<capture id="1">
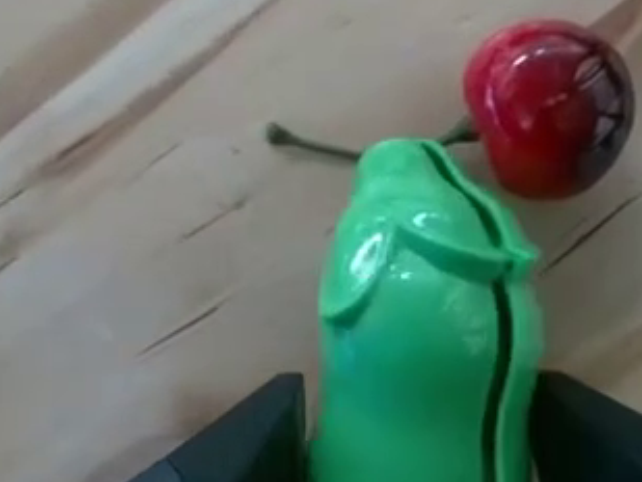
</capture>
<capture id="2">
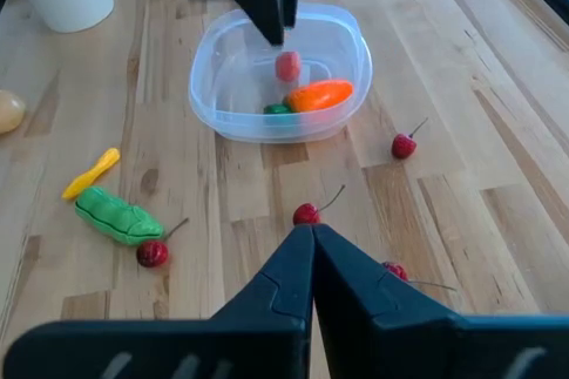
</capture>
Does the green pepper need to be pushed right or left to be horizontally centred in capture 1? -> Left
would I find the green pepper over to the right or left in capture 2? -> Left
